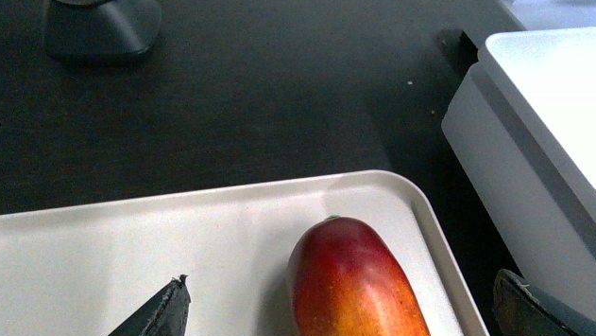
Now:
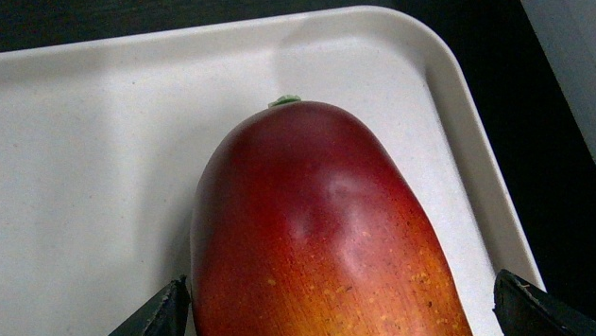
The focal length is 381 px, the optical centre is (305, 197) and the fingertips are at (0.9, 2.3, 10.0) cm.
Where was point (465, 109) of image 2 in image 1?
[433, 225]
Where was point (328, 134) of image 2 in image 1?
[355, 230]
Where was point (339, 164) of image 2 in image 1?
[360, 242]
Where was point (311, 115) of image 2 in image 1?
[346, 222]
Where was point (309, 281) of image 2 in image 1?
[347, 286]
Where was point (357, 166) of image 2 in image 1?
[368, 243]
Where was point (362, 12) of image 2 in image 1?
[373, 173]
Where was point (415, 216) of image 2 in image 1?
[395, 267]
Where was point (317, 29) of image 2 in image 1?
[348, 182]
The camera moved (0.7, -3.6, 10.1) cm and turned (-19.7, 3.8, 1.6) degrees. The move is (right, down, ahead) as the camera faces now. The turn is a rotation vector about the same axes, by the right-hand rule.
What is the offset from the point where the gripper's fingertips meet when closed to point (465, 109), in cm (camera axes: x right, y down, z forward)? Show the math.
Same point in image 1: (433, 225)
Lens distortion: small
Without the rotation = (433, 225) rotated by (19.7, -3.8, -1.6) degrees = (408, 89)
Shift in x = 408 - 465 = -57 px
Pixels from centre = 408 - 305 = 103 px
Depth = (focal length · move right - pixels from centre · move ahead) / shift = (381 · 0.7 - 103 · 10.1) / (-57) = (266.7 - 1040.3) / (-57) = -773.6 / (-57) = 13.6 cm
Right of the camera = (x - centre x) · depth / focal length = (465 - 305) · 13.6 / 381 = 5.7 cm
Down from the camera = (y - centre y) · depth / focal length = (109 - 197) · 13.6 / 381 = -3.1 cm
Offset = (right, down, depth) - fingertips = (5.7, -3.1, 13.6) - (0.9, 2.3, 10.0) = (4.8, -5.4, 3.6) cm
Would closing now pinch that exact spot? no
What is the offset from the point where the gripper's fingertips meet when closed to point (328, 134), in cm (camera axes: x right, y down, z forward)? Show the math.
Same point in image 1: (355, 230)
Lens distortion: small
Without the rotation = (355, 230) rotated by (19.7, -3.8, -1.6) degrees = (329, 96)
Shift in y = 96 - 134 = -38 px
Pixels from centre = 96 - 197 = -101 px
Depth = (focal length · move down - pixels from centre · move ahead) / shift = (381 · (-3.6) - (-101) · 10.1) / (-38) = (-1371.6 - (-1020.1)) / (-38) = -351.5 / (-38) = 9.2 cm
Right of the camera = (x - centre x) · depth / focal length = (328 - 305) · 9.2 / 381 = 0.6 cm
Down from the camera = (y - centre y) · depth / focal length = (134 - 197) · 9.2 / 381 = -1.5 cm
Offset = (right, down, depth) - fingertips = (0.6, -1.5, 9.2) - (0.9, 2.3, 10.0) = (-0.3, -3.8, -0.8) cm
Would closing now pinch that exact spot? no
